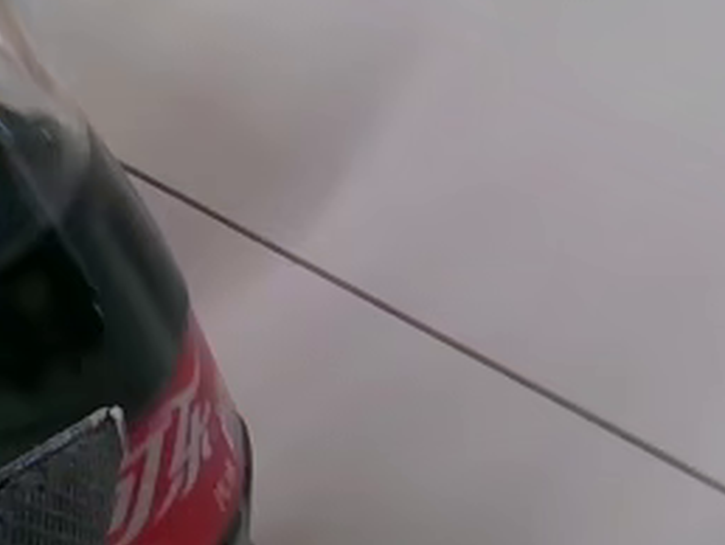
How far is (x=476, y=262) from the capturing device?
0.988 ft

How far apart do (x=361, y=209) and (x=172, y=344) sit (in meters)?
0.178

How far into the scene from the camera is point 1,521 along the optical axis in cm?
7.5

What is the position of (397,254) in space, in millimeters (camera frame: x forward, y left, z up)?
(302, -10, 5)

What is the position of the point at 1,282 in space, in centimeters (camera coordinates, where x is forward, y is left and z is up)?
(12.1, 3.9, -0.1)

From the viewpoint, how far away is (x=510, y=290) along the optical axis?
0.965 feet

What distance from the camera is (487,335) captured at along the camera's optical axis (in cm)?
28.4

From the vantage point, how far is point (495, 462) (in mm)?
258

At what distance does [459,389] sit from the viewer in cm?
27.3

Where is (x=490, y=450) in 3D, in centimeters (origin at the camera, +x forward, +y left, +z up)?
(26.1, -3.0, -4.2)

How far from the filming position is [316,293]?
0.292m

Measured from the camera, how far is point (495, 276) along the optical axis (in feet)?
0.978

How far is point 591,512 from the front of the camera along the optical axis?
250mm
